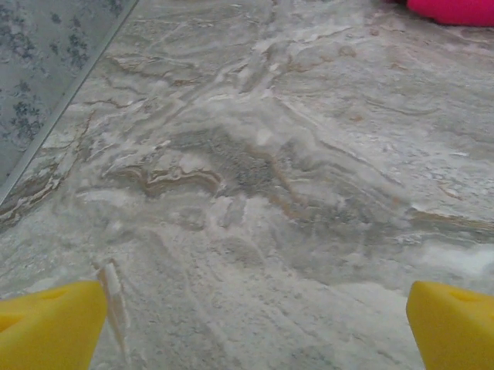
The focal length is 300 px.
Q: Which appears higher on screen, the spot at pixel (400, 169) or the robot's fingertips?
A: the spot at pixel (400, 169)
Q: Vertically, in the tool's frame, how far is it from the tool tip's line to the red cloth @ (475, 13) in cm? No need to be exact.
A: up 9 centimeters
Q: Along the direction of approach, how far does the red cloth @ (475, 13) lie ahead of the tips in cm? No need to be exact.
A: approximately 20 centimeters
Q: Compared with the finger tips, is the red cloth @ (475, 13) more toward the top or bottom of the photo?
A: top
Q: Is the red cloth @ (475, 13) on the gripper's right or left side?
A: right
